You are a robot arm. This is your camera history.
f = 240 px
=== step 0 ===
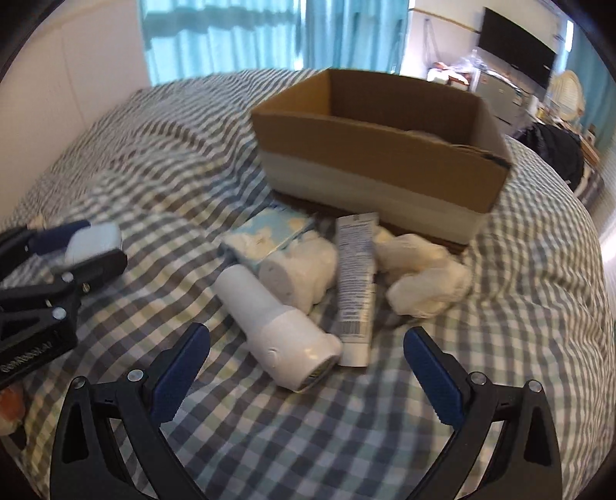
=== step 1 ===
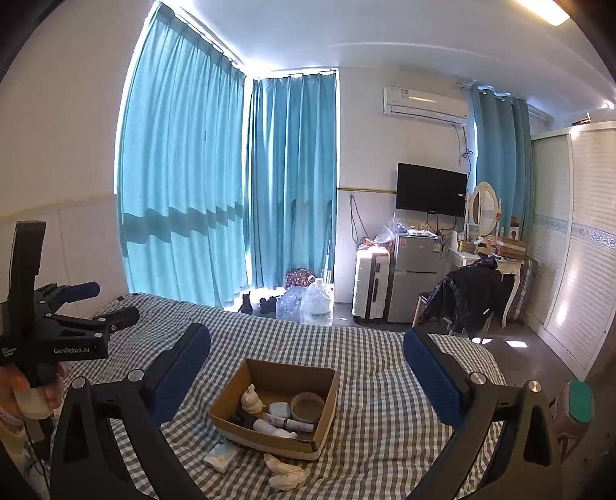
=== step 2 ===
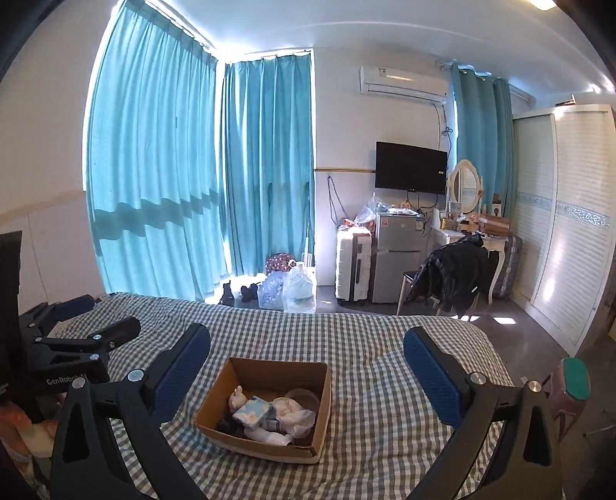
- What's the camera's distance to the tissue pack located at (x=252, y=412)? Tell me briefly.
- Roughly 0.386 m.
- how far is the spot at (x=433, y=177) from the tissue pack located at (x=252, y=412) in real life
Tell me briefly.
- Estimated: 2.305 m.
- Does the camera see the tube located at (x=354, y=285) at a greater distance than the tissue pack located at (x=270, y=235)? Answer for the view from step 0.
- No.
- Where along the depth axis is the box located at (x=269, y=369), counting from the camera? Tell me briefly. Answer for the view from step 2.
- 0.460 m or so.
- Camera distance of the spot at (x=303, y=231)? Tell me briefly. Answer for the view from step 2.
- 2.440 m or so.
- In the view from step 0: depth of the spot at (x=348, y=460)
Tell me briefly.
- Depth: 0.087 m.
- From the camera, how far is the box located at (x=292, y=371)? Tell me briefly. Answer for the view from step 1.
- Approximately 0.495 m.
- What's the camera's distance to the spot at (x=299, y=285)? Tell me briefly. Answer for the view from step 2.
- It's about 1.806 m away.
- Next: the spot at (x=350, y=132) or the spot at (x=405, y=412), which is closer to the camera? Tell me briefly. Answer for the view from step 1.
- Should be the spot at (x=405, y=412).
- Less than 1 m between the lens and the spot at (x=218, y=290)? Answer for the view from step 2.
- No.
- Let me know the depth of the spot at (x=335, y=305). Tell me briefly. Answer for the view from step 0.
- About 0.173 m.
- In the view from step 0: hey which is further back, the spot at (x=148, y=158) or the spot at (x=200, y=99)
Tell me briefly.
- The spot at (x=200, y=99), I'd say.
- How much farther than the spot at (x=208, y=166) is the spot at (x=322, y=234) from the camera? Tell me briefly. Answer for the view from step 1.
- My estimate is 0.829 m.
